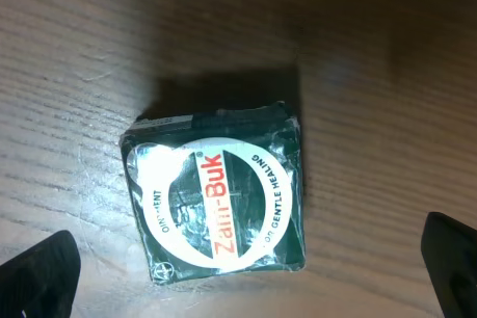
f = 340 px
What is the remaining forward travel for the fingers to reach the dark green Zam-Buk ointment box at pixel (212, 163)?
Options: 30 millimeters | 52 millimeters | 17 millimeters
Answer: 30 millimeters
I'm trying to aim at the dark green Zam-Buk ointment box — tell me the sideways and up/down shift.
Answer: 10 millimeters left; 12 millimeters up
